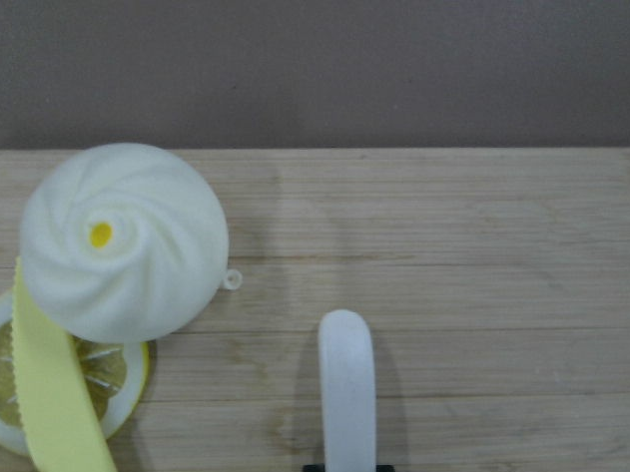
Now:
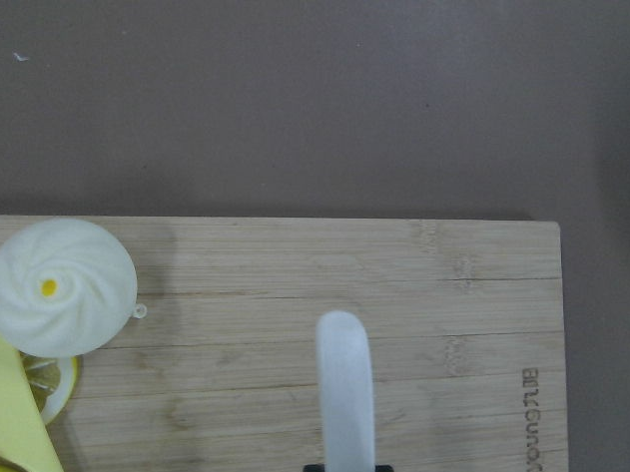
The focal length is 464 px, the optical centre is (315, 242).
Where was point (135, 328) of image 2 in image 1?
[226, 306]
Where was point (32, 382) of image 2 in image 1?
[89, 378]
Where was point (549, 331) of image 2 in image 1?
out of view
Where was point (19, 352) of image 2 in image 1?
[70, 335]
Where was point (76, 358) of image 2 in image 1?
[147, 346]
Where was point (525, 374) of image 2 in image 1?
out of view
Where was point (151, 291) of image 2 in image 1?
[247, 254]
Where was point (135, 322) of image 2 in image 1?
[226, 297]
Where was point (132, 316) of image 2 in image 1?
[221, 287]
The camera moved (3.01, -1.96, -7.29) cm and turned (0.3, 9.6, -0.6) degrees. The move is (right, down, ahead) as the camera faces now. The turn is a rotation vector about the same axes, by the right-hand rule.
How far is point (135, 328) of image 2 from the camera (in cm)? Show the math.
Same point in image 1: (226, 306)
Lens distortion: small
With the camera's turn undone = (226, 306) rotated by (-0.3, -9.6, 0.6) degrees = (141, 310)
Shift in y = 310 - 328 = -18 px
Pixels from centre = 310 - 242 = 68 px
Depth = (focal length * move down - pixels from centre * move ahead) / shift = (464 * (-1.96) - 68 * (-7.29)) / (-18) = (-909.44 - (-495.72)) / (-18) = -413.72 / (-18) = 23.0 cm
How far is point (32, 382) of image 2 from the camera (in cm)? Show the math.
Same point in image 1: (89, 378)
Lens distortion: small
With the camera's turn undone = (89, 378) rotated by (-0.3, -9.6, 0.6) degrees = (-19, 392)
Shift in x = -19 - 32 = -51 px
Pixels from centre = -19 - 315 = -334 px
Depth = (focal length * move right - pixels from centre * move ahead) / shift = (464 * 3.01 - (-334) * (-7.29)) / (-51) = (1396.64 - 2434.86) / (-51) = -1038.22 / (-51) = 20.4 cm
